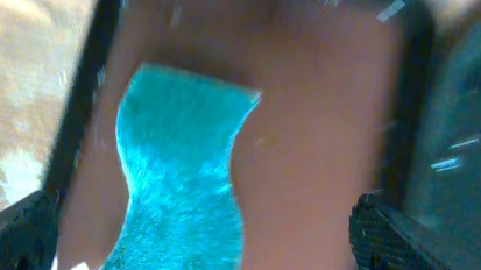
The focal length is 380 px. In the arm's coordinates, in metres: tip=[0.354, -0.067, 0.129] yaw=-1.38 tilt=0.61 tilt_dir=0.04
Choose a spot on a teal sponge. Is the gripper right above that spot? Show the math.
Teal sponge: at (177, 160)
Going straight down, the gripper lands at: (181, 171)
Offset right in the image ≈ -0.002 m
Offset up in the image ≈ 0.005 m
Image right, in the arm's axes = (cos(yaw), sin(yaw)) = (cos(-1.38), sin(-1.38)) = (0.190, -0.982)
Image up, in the arm's axes = (-sin(yaw), cos(yaw)) = (0.982, 0.190)
Move = offset right · image right + offset up · image up = -0.002 · (0.190, -0.982) + 0.005 · (0.982, 0.190) = (0.005, 0.003) m
Goal = tip + move = (0.354, -0.067) + (0.005, 0.003) = (0.359, -0.064) m
Distance to move = √(0.005² + 0.003²) = 0.006 m
Lined up (within 0.02 m)? 0.006 < 0.02, so yes
